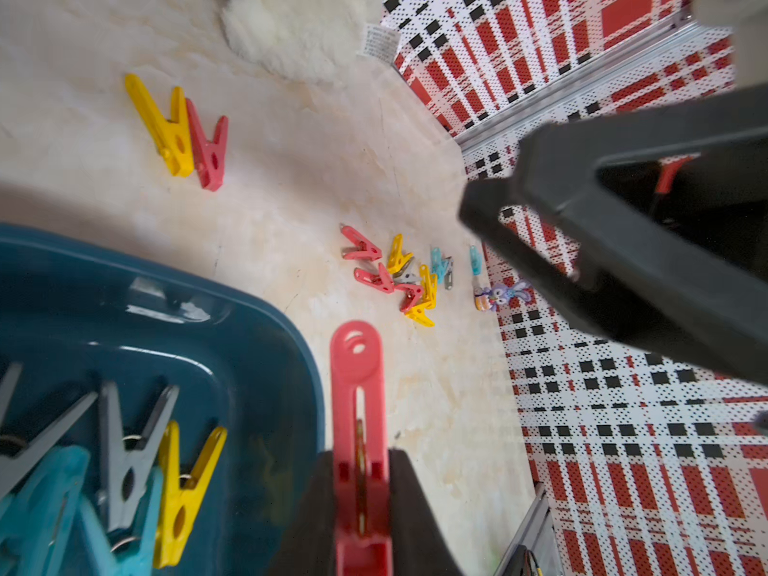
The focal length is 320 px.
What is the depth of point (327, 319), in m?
0.28
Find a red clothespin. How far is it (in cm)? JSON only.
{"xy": [356, 354], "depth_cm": 9.5}
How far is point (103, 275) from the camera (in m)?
0.11
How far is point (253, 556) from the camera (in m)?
0.16
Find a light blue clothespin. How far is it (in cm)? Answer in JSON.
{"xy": [20, 536], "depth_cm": 10.8}
